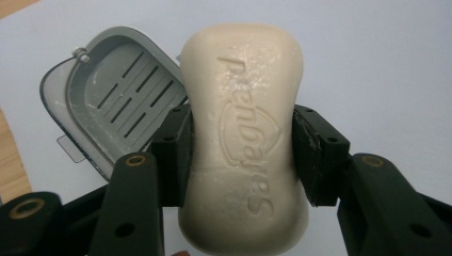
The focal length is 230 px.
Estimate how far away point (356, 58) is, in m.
0.21
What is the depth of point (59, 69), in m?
0.17
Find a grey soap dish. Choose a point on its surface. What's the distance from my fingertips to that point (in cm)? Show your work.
Where the fingertips would meet: at (236, 118), depth ≈ 10.8 cm
Grey soap dish: at (112, 91), depth ≈ 17.4 cm
Forward = object depth − fingertip depth = 17.4 − 10.8 = 6.6 cm
Right of the fingertips ≈ -9.1 cm
Down from the fingertips ≈ -2.3 cm
Total distance = √(forward² + right² + down²) = √(6.6² + (-9.1)² + (-2.3)²) = 11.5 cm
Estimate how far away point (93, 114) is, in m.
0.18
